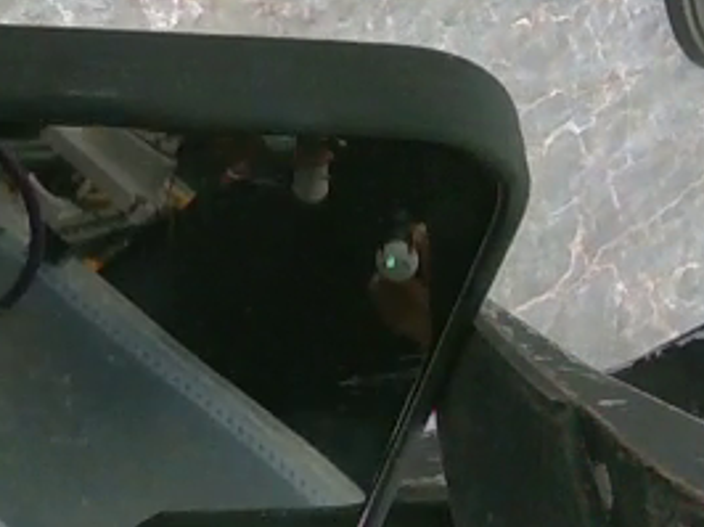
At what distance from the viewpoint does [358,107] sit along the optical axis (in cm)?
10.0

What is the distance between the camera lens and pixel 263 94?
0.321ft

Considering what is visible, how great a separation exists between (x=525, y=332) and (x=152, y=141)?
54 mm

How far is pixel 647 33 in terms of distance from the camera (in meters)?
0.591

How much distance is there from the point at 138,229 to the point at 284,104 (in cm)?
2.4

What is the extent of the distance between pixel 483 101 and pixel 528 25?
16.91 inches

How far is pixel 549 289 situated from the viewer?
55.5 centimetres

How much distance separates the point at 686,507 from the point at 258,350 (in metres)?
0.063

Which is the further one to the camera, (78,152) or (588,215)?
(588,215)

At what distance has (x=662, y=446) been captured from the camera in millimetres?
95

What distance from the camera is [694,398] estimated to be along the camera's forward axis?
0.629 ft

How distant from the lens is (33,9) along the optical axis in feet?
1.092

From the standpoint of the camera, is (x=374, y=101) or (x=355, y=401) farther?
(x=355, y=401)

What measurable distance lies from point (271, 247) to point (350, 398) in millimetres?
35

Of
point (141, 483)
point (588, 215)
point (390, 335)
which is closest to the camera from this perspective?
point (390, 335)

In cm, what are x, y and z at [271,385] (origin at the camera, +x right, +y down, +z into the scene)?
(-1.1, 1.6, 13.9)

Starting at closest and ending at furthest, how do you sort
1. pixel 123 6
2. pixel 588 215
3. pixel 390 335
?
pixel 390 335
pixel 123 6
pixel 588 215

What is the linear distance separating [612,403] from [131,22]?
29.3 cm

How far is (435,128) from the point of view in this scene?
0.102 m

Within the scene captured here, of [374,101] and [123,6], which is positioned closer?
[374,101]

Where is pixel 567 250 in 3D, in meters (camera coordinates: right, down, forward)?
(0.109, -0.008, 0.562)

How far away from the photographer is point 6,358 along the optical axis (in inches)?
5.12

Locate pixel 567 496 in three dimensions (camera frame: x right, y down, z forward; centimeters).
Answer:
(1.9, 2.1, 10.1)
